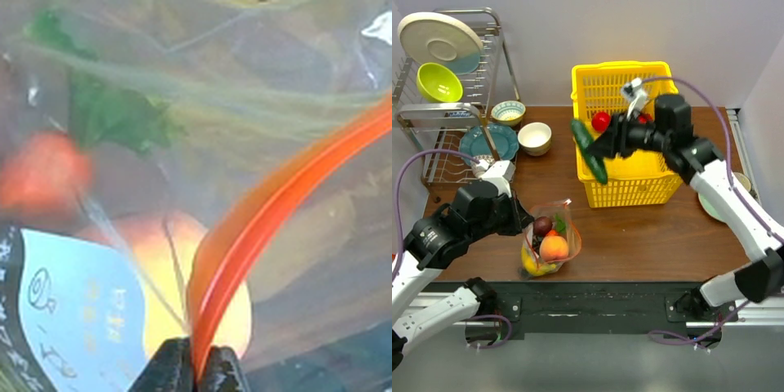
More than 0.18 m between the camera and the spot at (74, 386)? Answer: yes
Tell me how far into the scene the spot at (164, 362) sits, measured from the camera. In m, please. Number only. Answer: 0.131
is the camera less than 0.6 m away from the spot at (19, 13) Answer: yes
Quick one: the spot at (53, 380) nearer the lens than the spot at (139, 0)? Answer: yes
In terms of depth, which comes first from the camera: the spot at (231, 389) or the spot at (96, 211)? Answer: spot at (231, 389)
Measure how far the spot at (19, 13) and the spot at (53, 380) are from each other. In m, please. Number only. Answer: 0.176
